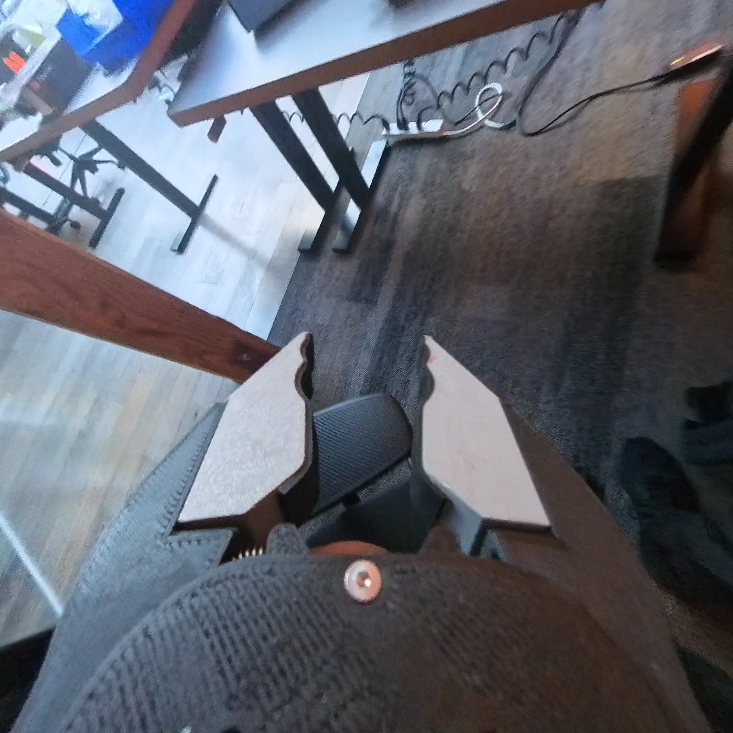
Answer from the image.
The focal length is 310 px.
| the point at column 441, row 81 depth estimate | 1355 mm |
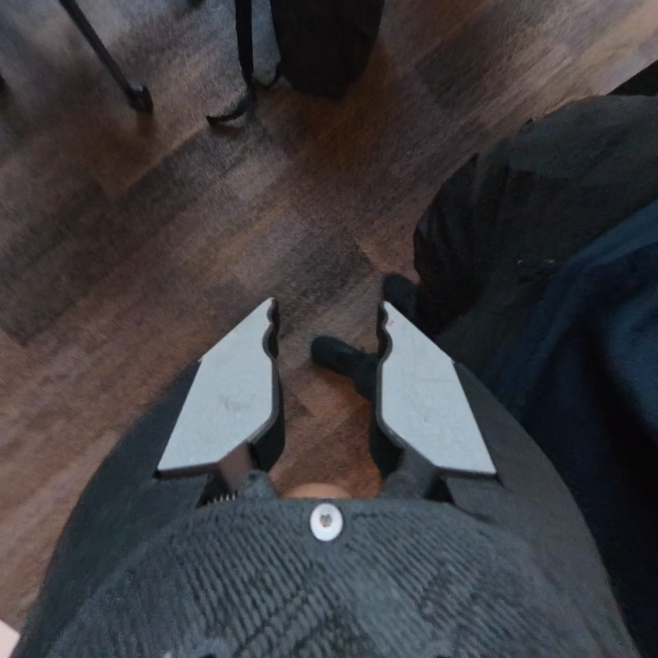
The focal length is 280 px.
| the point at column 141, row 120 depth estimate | 818 mm |
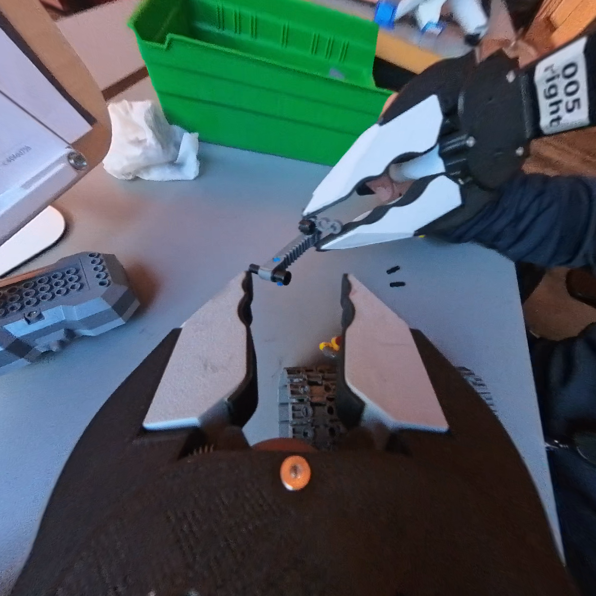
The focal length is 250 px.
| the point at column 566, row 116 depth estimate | 141 mm |
